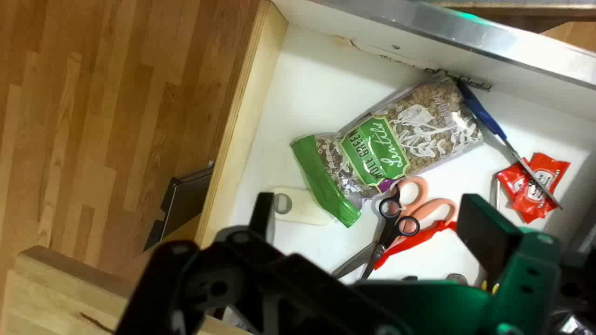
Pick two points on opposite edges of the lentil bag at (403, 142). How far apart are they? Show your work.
Physical span ≈ 21.1 cm
Edges: (311, 189), (469, 110)
Apparent span = √((469 - 311)² + (189 - 110)²) = 177 px
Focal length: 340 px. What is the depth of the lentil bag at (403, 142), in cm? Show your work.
Depth = focal length · physical span / apparent span = 340 · 21.1 / 177 = 40.5 cm
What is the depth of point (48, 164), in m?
1.467
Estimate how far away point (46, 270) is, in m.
0.343
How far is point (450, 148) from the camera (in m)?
0.396
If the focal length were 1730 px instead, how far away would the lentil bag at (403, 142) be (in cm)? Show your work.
Depth = focal length · physical span / apparent span = 1730 · 21.1 / 177 = 206.2 cm
